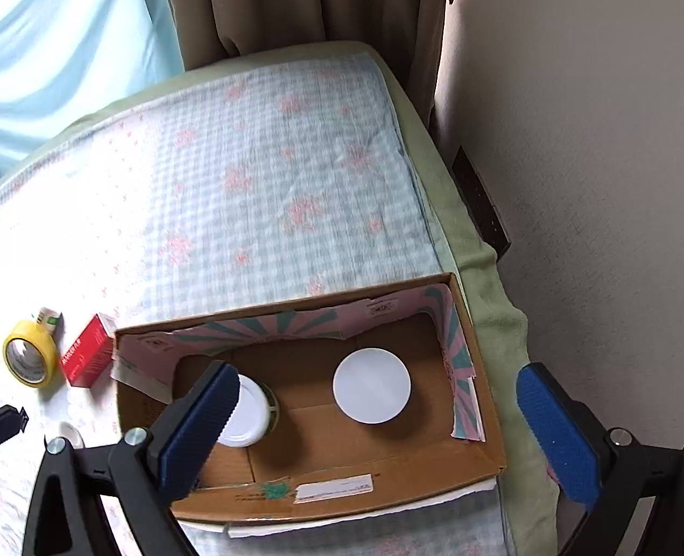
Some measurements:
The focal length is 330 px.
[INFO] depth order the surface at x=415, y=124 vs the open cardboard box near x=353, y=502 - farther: the surface at x=415, y=124
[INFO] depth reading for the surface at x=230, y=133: 18.0 inches
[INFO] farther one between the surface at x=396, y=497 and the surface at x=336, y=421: the surface at x=336, y=421
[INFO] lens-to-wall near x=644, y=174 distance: 8.8 inches
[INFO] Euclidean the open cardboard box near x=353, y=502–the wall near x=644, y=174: 16.5 inches
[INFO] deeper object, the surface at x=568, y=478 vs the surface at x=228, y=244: the surface at x=228, y=244
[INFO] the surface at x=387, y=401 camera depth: 10.8 inches
